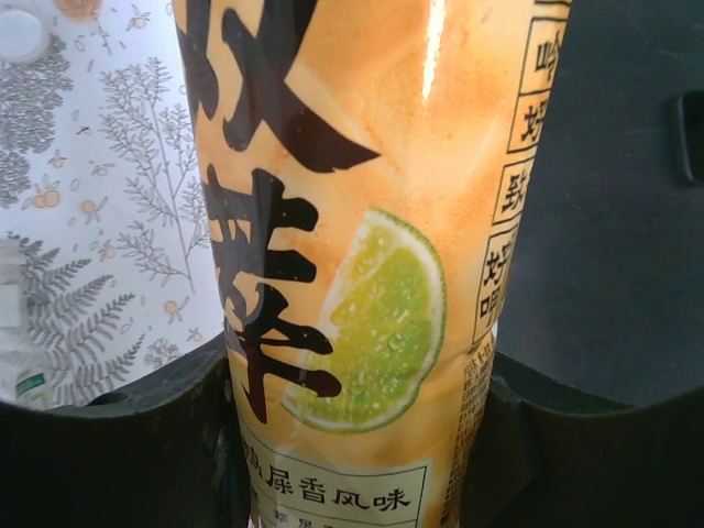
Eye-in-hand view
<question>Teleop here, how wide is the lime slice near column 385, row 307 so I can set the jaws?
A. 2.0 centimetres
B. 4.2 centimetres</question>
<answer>A</answer>
